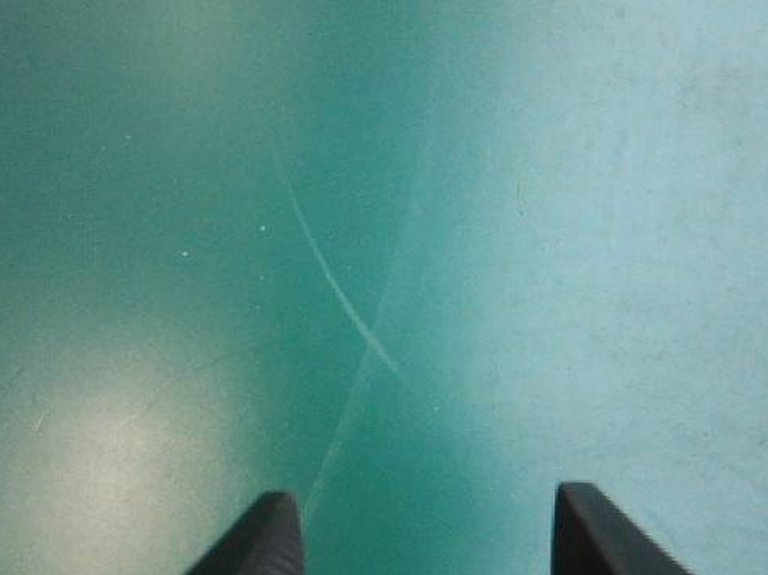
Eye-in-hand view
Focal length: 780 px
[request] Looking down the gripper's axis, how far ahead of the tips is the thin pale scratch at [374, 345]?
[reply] It's 15.3 cm.
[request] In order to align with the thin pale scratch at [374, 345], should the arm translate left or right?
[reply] That's left.
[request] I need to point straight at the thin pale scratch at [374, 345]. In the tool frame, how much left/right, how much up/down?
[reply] Move the gripper 1.6 cm left and 2.7 cm down.
